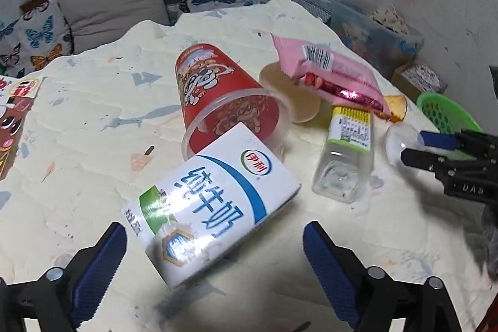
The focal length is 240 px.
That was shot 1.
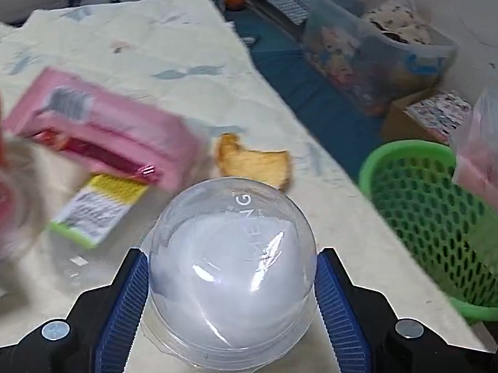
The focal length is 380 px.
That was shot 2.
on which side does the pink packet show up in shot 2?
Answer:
left
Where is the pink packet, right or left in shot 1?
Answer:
right
